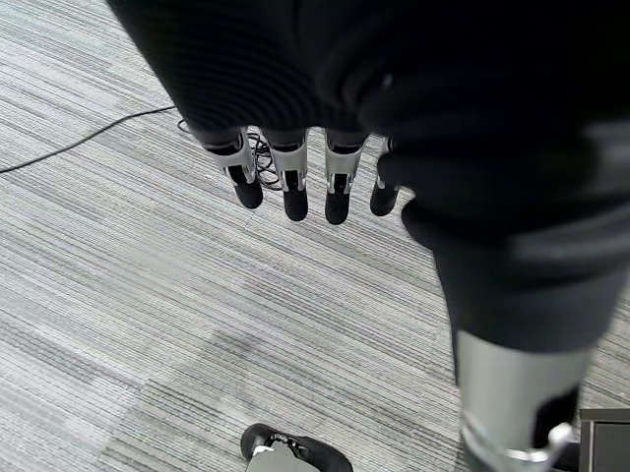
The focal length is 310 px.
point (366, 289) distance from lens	60.8 cm.
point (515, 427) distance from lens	12.5 cm.
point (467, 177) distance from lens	8.5 cm.
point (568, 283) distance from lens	8.8 cm.
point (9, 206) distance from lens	60.3 cm.
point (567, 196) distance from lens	7.7 cm.
